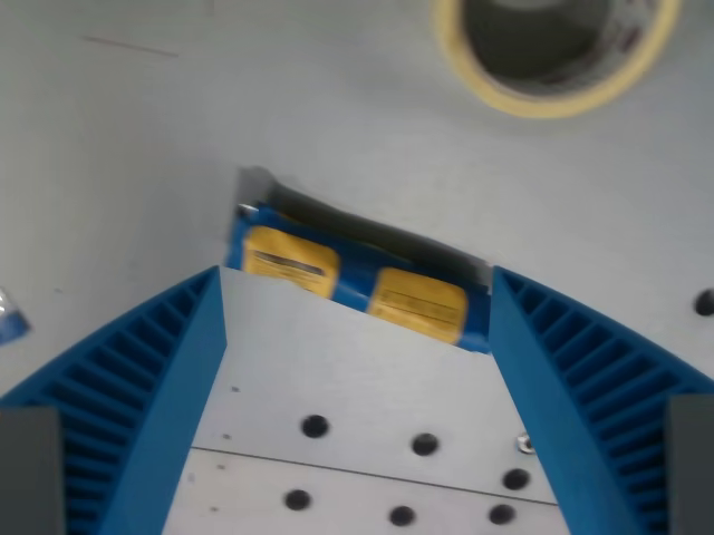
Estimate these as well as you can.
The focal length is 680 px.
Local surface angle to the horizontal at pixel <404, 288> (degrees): 36 deg
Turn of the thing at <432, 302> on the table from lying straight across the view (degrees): 19 deg
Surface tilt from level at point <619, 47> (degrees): 89 deg
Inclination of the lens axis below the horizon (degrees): 66 deg
